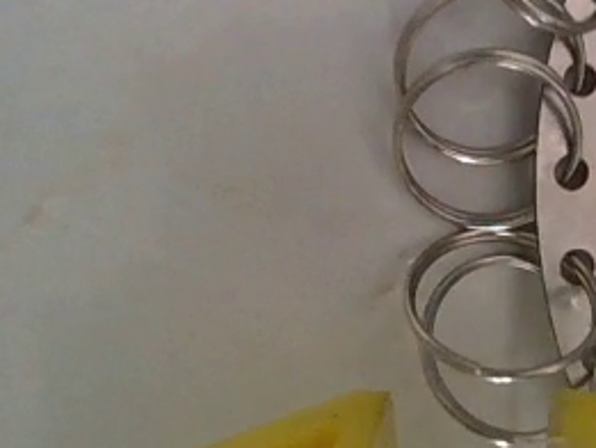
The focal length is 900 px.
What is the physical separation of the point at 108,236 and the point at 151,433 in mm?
24

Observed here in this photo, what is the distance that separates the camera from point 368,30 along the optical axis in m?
0.109

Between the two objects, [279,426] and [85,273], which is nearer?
[279,426]

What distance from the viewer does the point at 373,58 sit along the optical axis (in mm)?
110

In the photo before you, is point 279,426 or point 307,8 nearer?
point 279,426

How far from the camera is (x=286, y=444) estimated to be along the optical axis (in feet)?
0.275

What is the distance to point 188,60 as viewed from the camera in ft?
0.358

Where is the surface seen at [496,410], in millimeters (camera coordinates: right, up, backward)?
(25, -24, -116)

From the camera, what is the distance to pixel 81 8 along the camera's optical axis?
0.354 feet

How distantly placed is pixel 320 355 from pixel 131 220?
28 mm

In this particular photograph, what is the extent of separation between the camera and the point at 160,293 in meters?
0.113

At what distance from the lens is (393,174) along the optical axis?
112 mm

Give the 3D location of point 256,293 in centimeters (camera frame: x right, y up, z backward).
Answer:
(-0.5, -0.8, -11.3)

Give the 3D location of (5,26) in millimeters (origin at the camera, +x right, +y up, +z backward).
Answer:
(-33, 23, -108)

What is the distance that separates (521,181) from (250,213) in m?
0.034

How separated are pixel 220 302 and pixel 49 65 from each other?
1.35 inches

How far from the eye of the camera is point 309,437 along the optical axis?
0.282ft

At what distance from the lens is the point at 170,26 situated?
0.108 m

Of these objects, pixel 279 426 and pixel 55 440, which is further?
pixel 55 440

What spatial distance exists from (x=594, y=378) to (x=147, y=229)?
58mm

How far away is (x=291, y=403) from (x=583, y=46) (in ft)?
0.187
